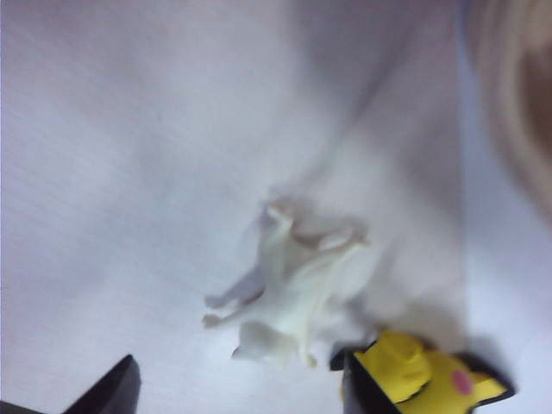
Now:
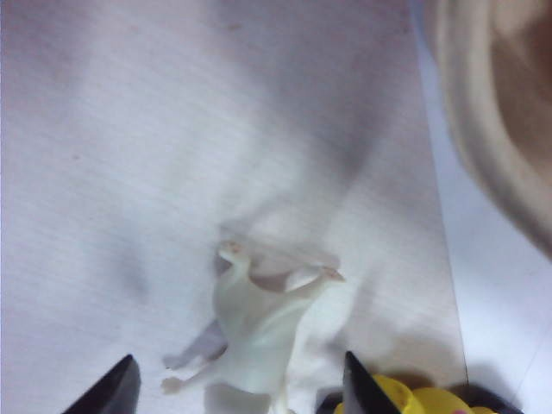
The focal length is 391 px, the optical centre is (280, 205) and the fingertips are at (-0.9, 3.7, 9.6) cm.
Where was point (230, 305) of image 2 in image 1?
[272, 255]
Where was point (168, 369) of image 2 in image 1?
[209, 307]
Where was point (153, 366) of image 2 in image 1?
[197, 304]
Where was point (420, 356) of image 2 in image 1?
[428, 322]
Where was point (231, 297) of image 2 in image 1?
[272, 249]
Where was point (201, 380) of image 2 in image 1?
[237, 319]
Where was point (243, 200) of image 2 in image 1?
[292, 167]
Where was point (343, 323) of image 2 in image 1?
[364, 284]
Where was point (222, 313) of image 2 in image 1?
[264, 262]
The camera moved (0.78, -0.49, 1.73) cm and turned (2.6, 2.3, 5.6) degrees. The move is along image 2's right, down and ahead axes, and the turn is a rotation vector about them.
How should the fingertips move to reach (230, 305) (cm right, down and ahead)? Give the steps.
Same point in image 1: (272, 255)
Lens distortion: small
Without the rotation = (272, 255) rotated by (-2.6, -2.3, -5.6) degrees = (262, 275)
Shift in x = 262 − 230 = 32 px
Pixels from centre = 262 − 280 = -18 px
Depth = (focal length × move right − pixels from centre × move ahead) / shift = (391 × 0.78 − (-18) × 1.73) / 32 = (304.98 − (-31.14)) / 32 = 336.12 / 32 = 10.5 cm
Right of the camera = (x − centre x) × depth / focal length = (230 − 280) × 10.5 / 391 = -1.3 cm
Down from the camera = (y − centre y) × depth / focal length = (305 − 205) × 10.5 / 391 = 2.7 cm
Offset = (right, down, depth) − fingertips = (-1.3, 2.7, 10.5) − (-0.9, 3.7, 9.6) = (-0.4, -1.0, 0.9) cm
Between the fingers? maybe
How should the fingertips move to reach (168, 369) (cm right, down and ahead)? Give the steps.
Same point in image 1: (209, 307)
Lens distortion: small
Without the rotation = (209, 307) rotated by (-2.6, -2.3, -5.6) degrees = (203, 334)
Shift in x = 203 − 168 = 35 px
Pixels from centre = 203 − 280 = -77 px
Depth = (focal length × move right − pixels from centre × move ahead) / shift = (391 × 0.78 − (-77) × 1.73) / 35 = (304.98 − (-133.21)) / 35 = 438.19 / 35 = 12.5 cm
Right of the camera = (x − centre x) × depth / focal length = (168 − 280) × 12.5 / 391 = -3.6 cm
Down from the camera = (y − centre y) × depth / focal length = (369 − 205) × 12.5 / 391 = 5.2 cm
Offset = (right, down, depth) − fingertips = (-3.6, 5.2, 12.5) − (-0.9, 3.7, 9.6) = (-2.7, 1.5, 2.9) cm
Between the fingers? no
